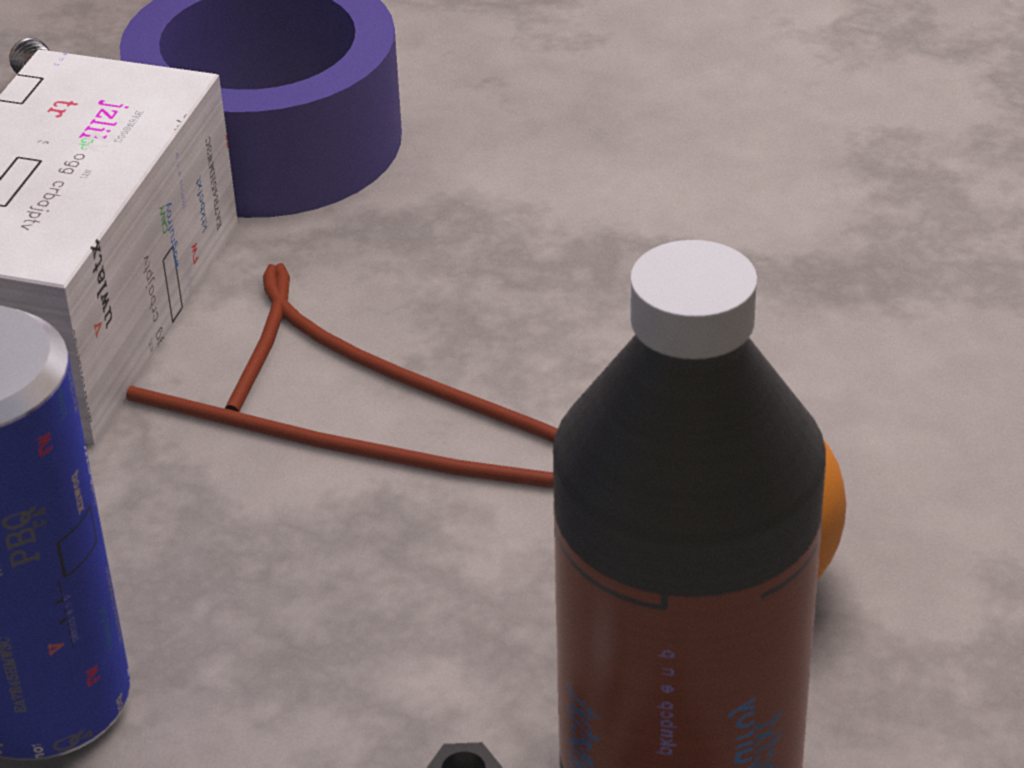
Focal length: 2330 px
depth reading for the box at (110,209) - 778mm
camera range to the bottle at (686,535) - 564mm
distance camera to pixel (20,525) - 621mm
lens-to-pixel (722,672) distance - 594mm
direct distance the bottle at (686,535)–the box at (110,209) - 294mm
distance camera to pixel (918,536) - 745mm
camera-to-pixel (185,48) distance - 927mm
